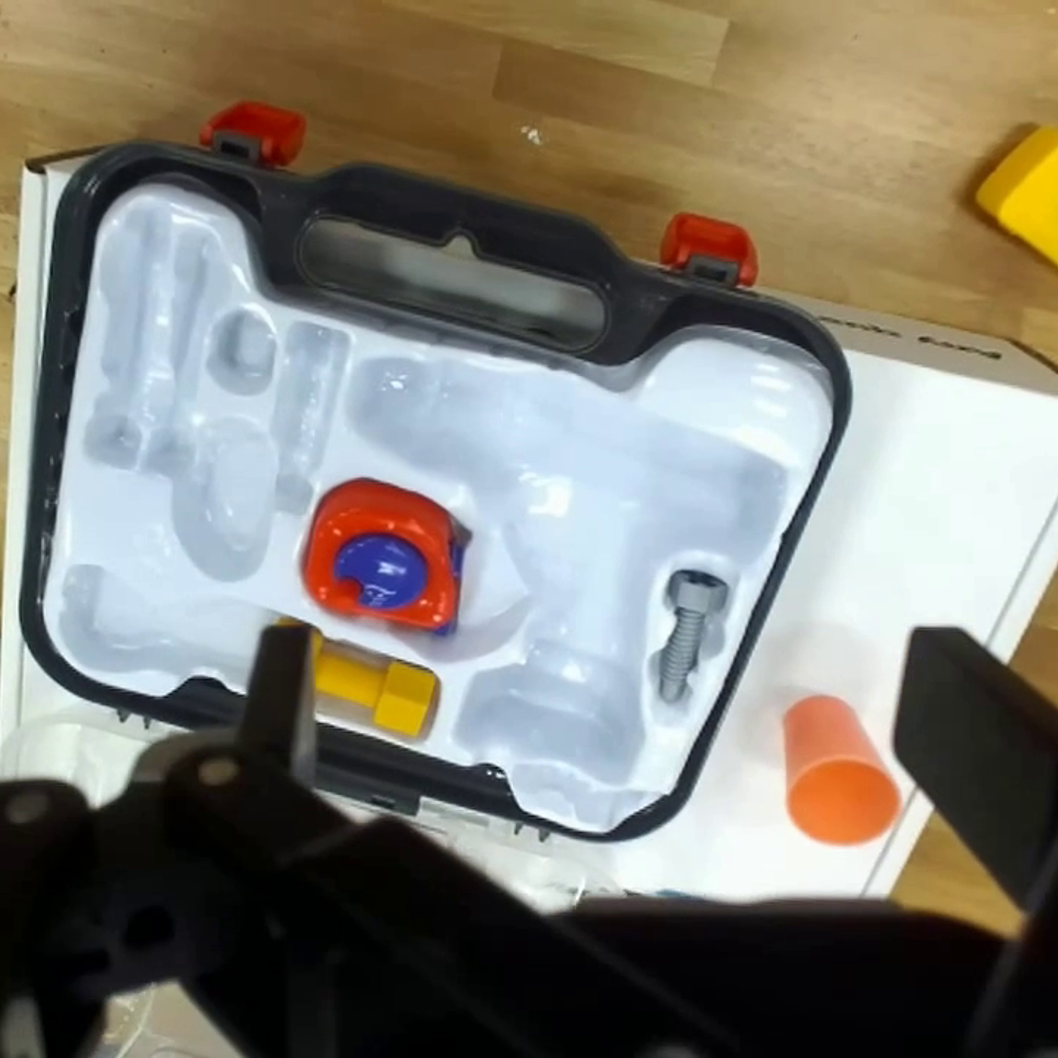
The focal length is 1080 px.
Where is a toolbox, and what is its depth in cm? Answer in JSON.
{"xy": [419, 431], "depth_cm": 39.6}
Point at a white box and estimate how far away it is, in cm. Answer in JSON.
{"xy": [980, 438], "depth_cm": 39.9}
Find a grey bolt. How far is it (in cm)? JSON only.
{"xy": [694, 592], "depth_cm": 38.7}
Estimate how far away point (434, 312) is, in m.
0.38
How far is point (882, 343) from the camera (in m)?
0.42
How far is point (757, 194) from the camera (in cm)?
48.6
